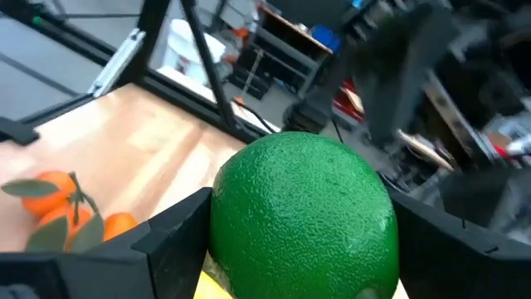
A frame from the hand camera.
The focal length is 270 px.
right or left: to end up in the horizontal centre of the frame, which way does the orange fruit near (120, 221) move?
right
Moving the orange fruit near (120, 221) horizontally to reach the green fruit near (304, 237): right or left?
right
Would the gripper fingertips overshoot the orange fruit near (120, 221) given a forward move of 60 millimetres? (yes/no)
no
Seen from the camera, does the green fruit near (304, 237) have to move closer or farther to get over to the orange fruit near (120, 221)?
farther
